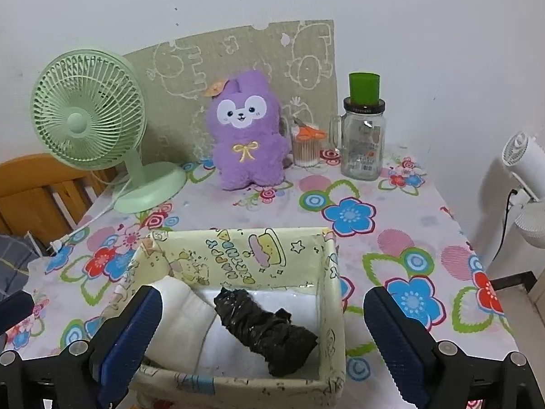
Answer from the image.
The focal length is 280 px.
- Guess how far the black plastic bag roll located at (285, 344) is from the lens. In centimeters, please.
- 22.1 cm.
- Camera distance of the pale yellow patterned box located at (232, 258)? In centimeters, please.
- 28.6 cm.
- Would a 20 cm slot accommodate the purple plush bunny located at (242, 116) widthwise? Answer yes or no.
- Yes.
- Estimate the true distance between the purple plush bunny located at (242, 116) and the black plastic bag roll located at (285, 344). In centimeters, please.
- 38.0 cm.
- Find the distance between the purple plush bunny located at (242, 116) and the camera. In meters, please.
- 0.470 m.
